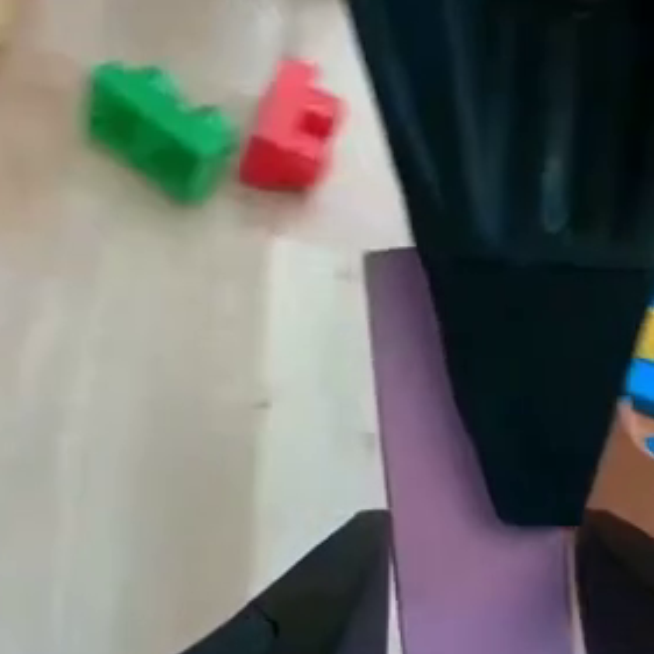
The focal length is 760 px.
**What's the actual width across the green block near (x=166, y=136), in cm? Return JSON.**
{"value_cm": 4.1}

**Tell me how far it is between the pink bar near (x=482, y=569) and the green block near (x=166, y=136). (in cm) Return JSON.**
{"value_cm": 29.7}

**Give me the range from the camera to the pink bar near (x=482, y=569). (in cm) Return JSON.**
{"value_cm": 10.1}

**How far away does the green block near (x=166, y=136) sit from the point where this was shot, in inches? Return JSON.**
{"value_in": 13.1}

